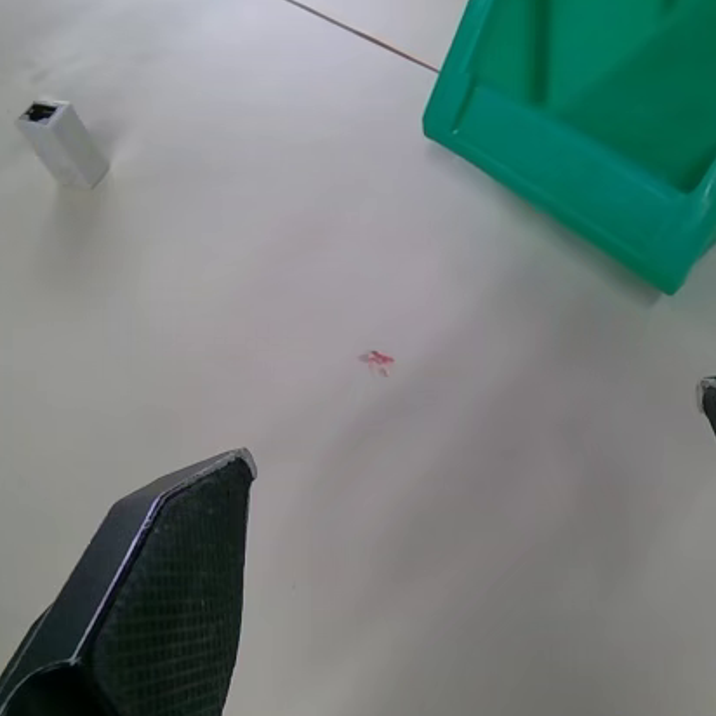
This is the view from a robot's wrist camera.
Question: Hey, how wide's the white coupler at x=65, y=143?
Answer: 2.6 cm.

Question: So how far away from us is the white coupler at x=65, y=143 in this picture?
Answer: 29.4 cm.

